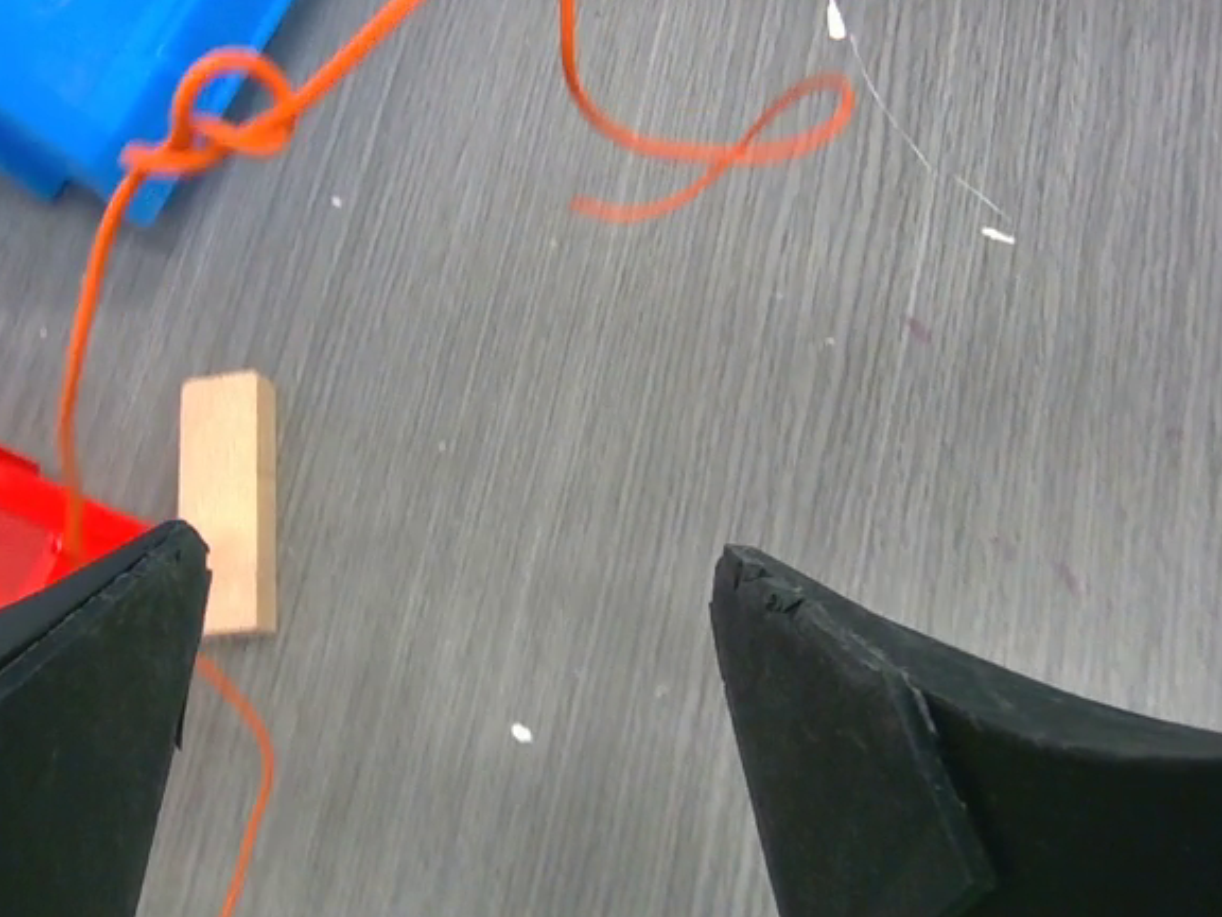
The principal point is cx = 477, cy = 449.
<question>Where would the knot be in the camera's coordinate system (x right, y down, z forward)? Give x, y, z in cm.</question>
<answer>[-8.3, -10.0, 28.4]</answer>
